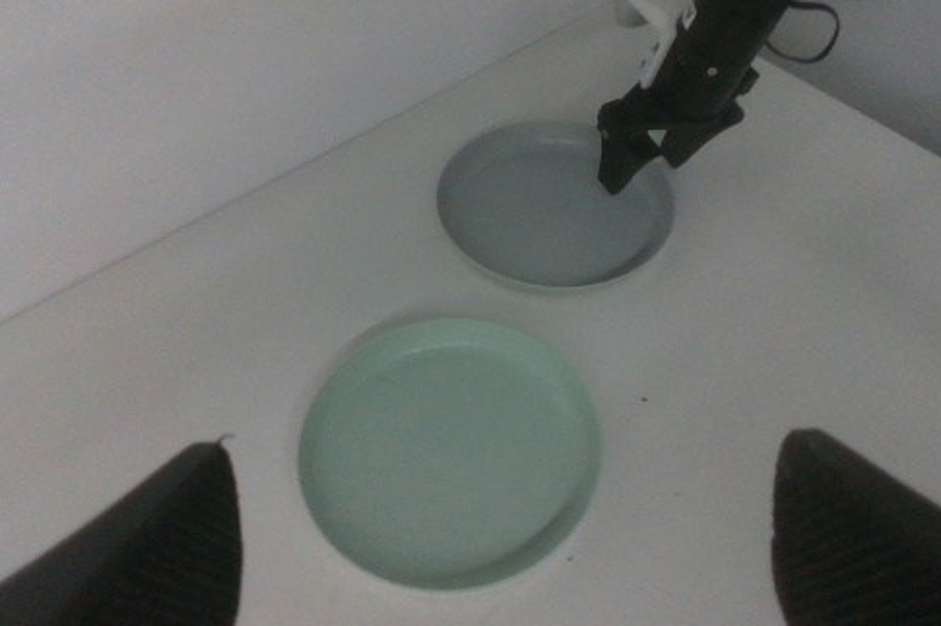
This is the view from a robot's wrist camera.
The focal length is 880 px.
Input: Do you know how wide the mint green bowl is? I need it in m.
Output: 0.188 m
